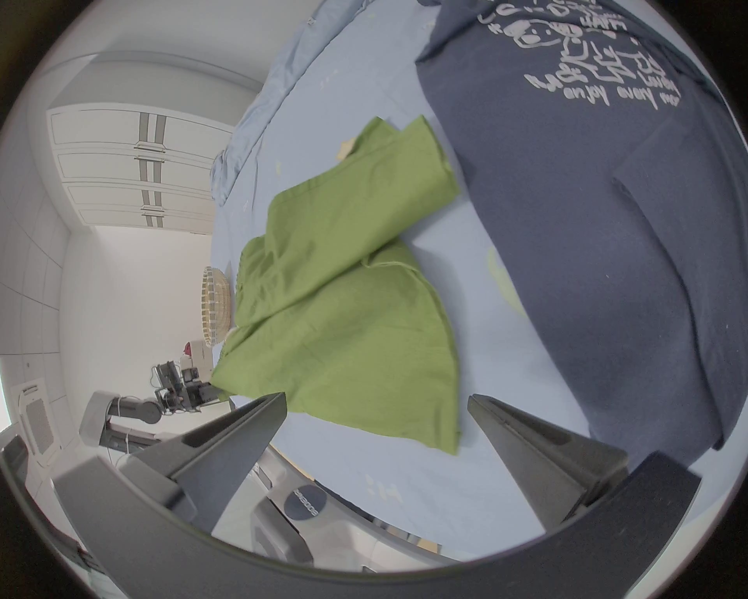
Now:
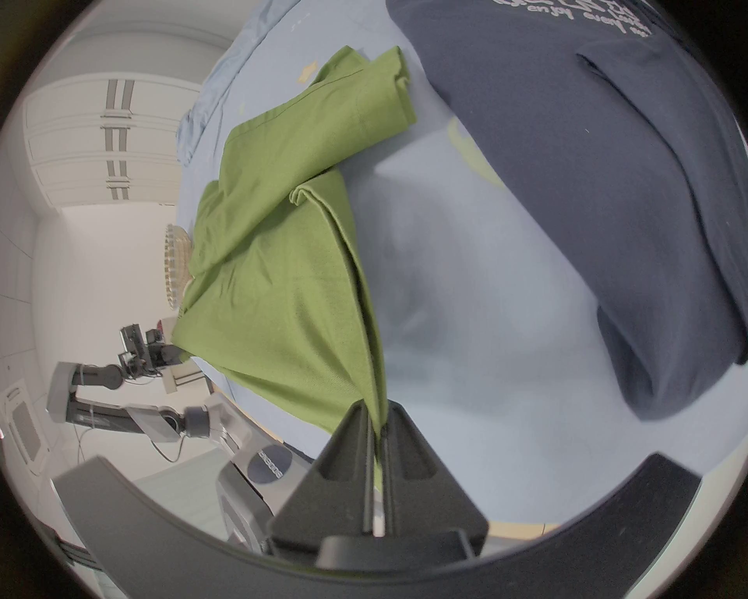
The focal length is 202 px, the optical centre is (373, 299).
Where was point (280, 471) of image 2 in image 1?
[315, 510]
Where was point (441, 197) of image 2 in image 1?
[477, 324]
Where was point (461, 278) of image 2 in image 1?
[489, 390]
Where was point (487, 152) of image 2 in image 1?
[520, 291]
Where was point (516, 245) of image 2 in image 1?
[533, 370]
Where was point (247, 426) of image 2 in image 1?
[282, 465]
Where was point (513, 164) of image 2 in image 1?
[540, 308]
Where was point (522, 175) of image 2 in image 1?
[546, 318]
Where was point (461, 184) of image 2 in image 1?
[495, 315]
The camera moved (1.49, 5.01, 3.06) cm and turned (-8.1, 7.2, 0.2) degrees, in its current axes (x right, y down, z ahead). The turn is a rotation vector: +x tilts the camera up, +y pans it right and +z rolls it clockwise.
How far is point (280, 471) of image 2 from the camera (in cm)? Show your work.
Same point in image 1: (315, 510)
Lens distortion: too large to triangulate
Depth ≈ 21.4 cm
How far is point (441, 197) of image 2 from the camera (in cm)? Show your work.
Same point in image 1: (477, 324)
Lens distortion: too large to triangulate
Depth ≈ 9.4 cm
